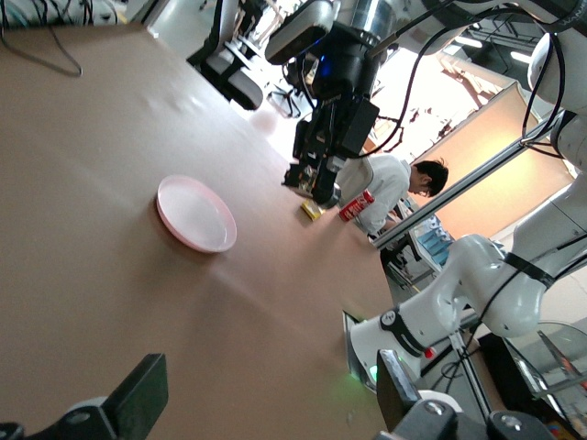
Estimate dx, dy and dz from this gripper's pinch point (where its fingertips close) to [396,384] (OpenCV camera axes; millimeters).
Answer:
(44, -8, -45)

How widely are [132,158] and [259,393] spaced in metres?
0.510

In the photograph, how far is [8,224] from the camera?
45.0 centimetres

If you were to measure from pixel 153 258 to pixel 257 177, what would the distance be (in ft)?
1.845

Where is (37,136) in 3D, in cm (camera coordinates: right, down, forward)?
(-42.0, -14.2, 57.0)

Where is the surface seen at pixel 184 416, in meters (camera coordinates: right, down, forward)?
(-0.147, 0.254, 0.465)

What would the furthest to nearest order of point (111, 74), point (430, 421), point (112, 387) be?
point (111, 74), point (112, 387), point (430, 421)

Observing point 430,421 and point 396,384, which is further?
point 396,384

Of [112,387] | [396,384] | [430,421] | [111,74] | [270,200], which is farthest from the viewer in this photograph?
[270,200]

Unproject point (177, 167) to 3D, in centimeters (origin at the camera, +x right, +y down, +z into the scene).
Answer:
(-27.3, -13.0, 81.4)

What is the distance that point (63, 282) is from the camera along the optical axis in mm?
456

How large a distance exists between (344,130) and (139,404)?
40.6cm

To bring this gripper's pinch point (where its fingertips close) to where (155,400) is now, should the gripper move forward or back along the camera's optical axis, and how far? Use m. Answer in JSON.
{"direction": "back", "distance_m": 0.026}

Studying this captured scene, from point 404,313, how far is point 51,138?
31.42 inches

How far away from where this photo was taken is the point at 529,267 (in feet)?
2.286

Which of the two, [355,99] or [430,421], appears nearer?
[430,421]

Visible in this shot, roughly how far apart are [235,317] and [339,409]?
289mm

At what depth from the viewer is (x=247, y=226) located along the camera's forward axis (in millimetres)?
879

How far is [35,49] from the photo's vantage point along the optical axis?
2.295 ft

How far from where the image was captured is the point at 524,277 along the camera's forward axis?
70.4 centimetres

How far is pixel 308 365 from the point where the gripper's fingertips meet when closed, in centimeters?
60.6

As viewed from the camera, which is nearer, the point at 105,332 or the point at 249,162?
the point at 105,332

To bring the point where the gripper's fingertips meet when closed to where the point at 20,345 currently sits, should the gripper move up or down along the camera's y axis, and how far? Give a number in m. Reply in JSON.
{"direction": "down", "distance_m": 0.069}

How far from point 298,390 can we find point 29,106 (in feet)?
2.248

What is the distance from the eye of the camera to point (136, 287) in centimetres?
53.7

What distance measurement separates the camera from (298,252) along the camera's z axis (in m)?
1.003

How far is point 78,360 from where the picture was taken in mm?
412
